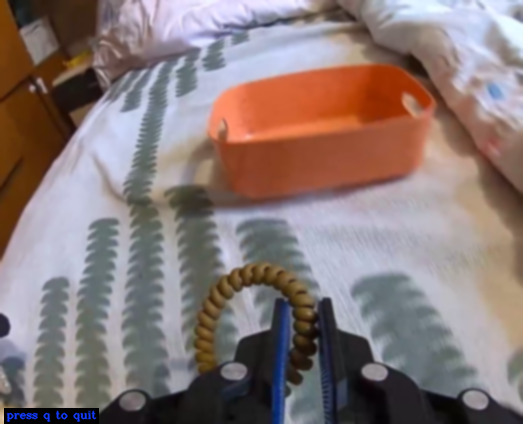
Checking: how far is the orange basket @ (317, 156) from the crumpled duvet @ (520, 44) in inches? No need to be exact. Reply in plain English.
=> 12 inches
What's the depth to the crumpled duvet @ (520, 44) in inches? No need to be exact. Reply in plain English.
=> Its depth is about 10 inches.
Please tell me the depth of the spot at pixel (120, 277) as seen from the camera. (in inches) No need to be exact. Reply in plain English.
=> Looks like 12 inches.
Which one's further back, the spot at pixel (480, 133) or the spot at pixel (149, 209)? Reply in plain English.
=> Probably the spot at pixel (149, 209).
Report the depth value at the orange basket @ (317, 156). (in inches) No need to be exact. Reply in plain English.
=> 10 inches or so.
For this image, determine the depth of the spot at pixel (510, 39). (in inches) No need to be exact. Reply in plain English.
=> The depth is 11 inches.
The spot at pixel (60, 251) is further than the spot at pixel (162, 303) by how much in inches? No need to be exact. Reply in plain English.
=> Close to 3 inches.
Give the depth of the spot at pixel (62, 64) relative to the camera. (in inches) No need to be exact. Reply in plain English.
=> That's 58 inches.
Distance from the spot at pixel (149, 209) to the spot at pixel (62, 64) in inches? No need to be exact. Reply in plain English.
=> About 67 inches apart.
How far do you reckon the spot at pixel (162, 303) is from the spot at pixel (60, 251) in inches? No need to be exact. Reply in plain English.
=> Looks like 8 inches.
